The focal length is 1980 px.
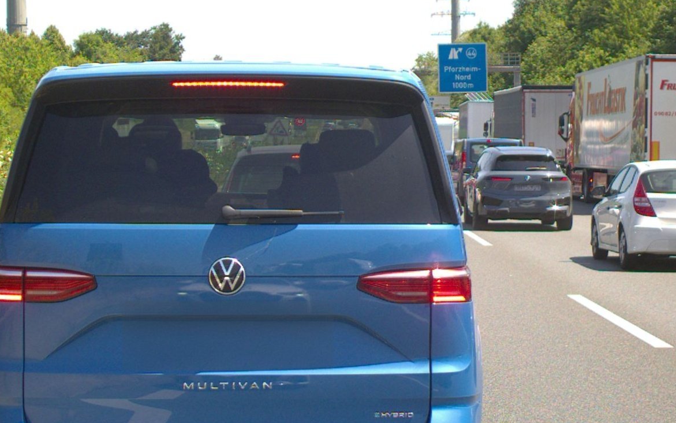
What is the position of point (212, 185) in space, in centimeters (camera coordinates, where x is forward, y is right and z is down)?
(749, -47, -10)

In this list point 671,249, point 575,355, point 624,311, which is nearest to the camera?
point 575,355

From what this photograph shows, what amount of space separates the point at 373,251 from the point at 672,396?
638 centimetres

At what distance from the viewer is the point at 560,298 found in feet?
71.2

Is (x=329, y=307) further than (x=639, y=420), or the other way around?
(x=639, y=420)

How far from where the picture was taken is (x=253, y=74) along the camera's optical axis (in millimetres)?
7666

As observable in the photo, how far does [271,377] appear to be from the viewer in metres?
6.98

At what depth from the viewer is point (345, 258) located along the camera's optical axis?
22.8 feet

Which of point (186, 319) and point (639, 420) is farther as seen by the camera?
point (639, 420)

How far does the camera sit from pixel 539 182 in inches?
1550

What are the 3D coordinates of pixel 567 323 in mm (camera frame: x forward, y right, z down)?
(18562, 2148, 1038)

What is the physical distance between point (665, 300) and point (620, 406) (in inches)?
366

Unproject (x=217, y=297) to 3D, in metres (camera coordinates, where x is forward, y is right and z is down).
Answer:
(6.96, -0.42, 0.30)

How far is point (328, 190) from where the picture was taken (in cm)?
710

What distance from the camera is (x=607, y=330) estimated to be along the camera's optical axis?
17.9 metres

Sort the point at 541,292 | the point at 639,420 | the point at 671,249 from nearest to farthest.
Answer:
1. the point at 639,420
2. the point at 541,292
3. the point at 671,249

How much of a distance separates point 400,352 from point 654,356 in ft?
28.6

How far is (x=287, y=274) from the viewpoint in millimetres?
6987

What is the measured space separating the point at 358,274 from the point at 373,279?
55mm

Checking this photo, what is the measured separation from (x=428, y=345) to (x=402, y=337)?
0.10 m

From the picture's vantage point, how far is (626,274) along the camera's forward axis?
25.9 m

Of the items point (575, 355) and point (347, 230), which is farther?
point (575, 355)

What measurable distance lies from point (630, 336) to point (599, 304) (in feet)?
11.9
